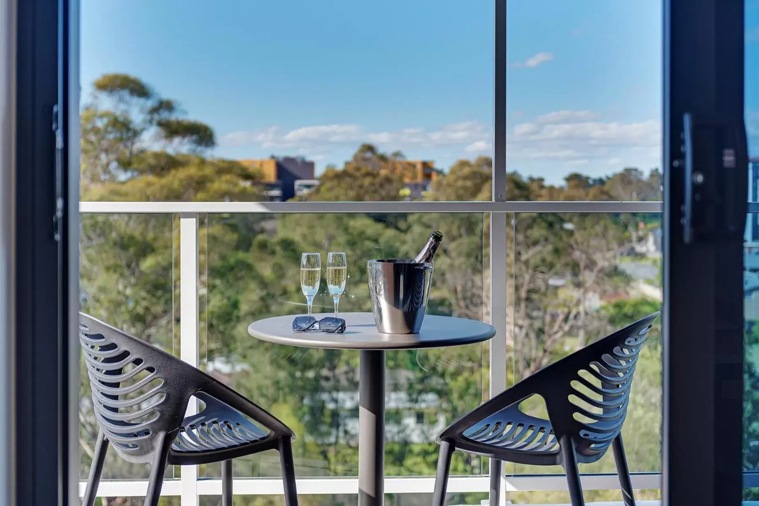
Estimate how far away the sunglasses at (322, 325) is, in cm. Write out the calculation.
Edge pixels: (292, 322), (346, 325)
Real size ≈ 15.9 cm
Size in pixels = √((346 - 292)² + (325 - 322)²) = 54 px
Focal length ≈ 590 px
Distance = focal length × real size / size in pixels = 590 × 15.9 / 54 = 173.7 cm
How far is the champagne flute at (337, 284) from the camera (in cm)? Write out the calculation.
Edge pixels: (336, 252), (336, 317)
Real size ≈ 20.9 cm
Size in pixels = 317 - 252 = 65 px
Distance = focal length × real size / size in pixels = 590 × 20.9 / 65 = 189.7 cm
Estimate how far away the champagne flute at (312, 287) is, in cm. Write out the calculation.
Edge pixels: (310, 252), (310, 314)
Real size ≈ 20.0 cm
Size in pixels = 314 - 252 = 62 px
Distance = focal length × real size / size in pixels = 590 × 20.0 / 62 = 190.3 cm
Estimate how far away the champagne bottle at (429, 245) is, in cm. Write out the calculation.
Edge pixels: (440, 232), (419, 263)
Real size ≈ 11.4 cm
Size in pixels = √((440 - 419)² + (263 - 232)²) = 37 px
Distance = focal length × real size / size in pixels = 590 × 11.4 / 37 = 181.8 cm
